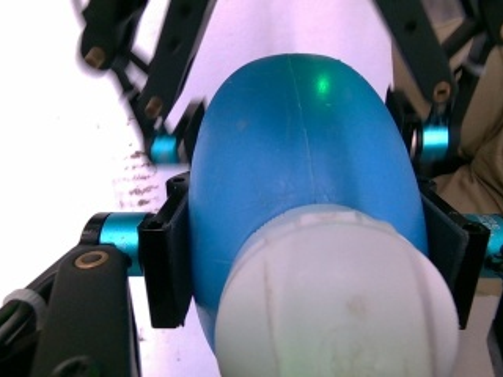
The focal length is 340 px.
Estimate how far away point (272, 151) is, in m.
0.082
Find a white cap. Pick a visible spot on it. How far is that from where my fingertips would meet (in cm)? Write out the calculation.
Where the fingertips would meet: pixel (298, 208), depth: about 11.2 cm
White cap: pixel (337, 305), depth: about 5.4 cm
Forward = object depth - fingertip depth = 5.4 - 11.2 = -5.8 cm
Right of the fingertips: about 0.1 cm
Down from the fingertips: about 1.2 cm
Total distance = sqrt(forward^2 + right^2 + down^2) = sqrt((-5.8)^2 + 0.1^2 + 1.2^2) = 5.9 cm
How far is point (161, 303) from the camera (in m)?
0.085
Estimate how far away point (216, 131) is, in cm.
9.1
